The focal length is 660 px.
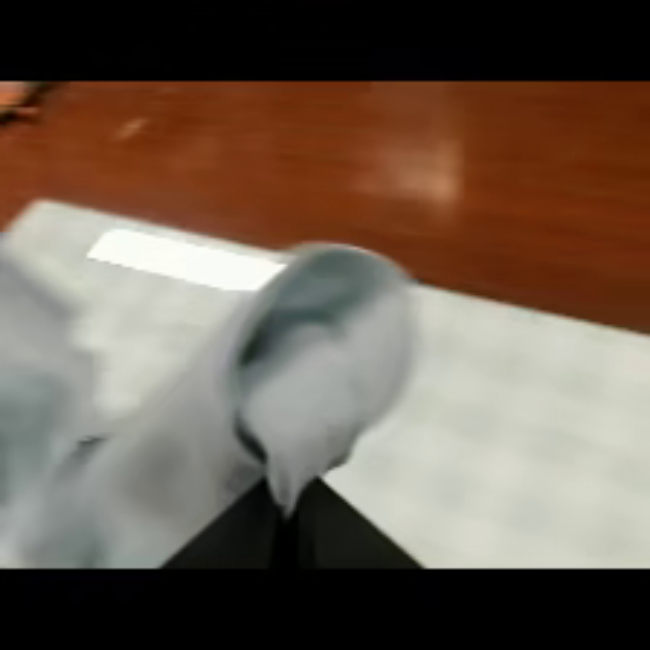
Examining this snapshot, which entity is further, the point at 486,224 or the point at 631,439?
the point at 486,224

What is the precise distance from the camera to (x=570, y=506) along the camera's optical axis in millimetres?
481

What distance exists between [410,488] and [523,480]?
0.08 m

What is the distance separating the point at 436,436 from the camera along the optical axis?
0.54 metres

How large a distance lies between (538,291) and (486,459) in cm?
20.5

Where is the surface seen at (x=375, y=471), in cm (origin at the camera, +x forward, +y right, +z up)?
(52.8, 7.5, -8.7)

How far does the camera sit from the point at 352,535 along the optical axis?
0.15 metres

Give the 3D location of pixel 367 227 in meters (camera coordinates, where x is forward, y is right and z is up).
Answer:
(0.736, 0.094, 0.149)

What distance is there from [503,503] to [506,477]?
0.02 meters

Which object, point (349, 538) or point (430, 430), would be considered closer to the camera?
point (349, 538)

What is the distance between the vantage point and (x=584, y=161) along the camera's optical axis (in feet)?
2.36

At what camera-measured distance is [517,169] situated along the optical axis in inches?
28.90

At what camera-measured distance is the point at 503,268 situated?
66.0 centimetres

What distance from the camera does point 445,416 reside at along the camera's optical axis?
54.4 cm

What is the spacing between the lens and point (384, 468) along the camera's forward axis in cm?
52.9

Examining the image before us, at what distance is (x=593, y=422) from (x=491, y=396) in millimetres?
77

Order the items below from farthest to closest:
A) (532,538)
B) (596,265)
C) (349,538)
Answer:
1. (596,265)
2. (532,538)
3. (349,538)

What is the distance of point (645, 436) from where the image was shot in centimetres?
49.8

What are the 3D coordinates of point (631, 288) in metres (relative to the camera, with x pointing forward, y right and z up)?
(0.613, 0.321, 0.067)

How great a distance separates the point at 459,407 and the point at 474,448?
0.125 feet

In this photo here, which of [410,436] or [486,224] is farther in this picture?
[486,224]

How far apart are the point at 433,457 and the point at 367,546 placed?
1.309 feet

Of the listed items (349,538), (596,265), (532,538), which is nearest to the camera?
(349,538)
